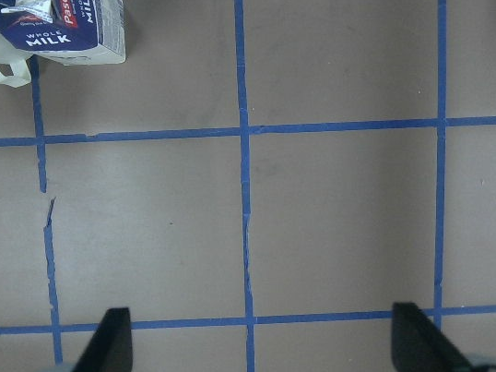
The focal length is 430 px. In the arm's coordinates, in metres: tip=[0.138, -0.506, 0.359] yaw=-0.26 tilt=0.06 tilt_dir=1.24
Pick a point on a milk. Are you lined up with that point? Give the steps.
Milk: pixel (55, 16)
Spot straight below the gripper: (236, 193)
Gap right in the image ≈ -0.137 m
Gap up in the image ≈ 0.160 m
Image right, in the arm's axes = (cos(yaw), sin(yaw)) = (cos(-0.26), sin(-0.26)) = (0.966, -0.257)
Image up, in the arm's axes = (-sin(yaw), cos(yaw)) = (0.257, 0.966)
Move = gap right × image right + gap up × image up = -0.137 × (0.966, -0.257) + 0.160 × (0.257, 0.966) = (-0.091, 0.190) m
New position = tip + move = (0.138, -0.506) + (-0.091, 0.190) = (0.047, -0.316) m
Distance to move = √((-0.091)² + 0.190²) = 0.211 m
Lined up (within 0.02 m)? 0.211 ≥ 0.02, so no
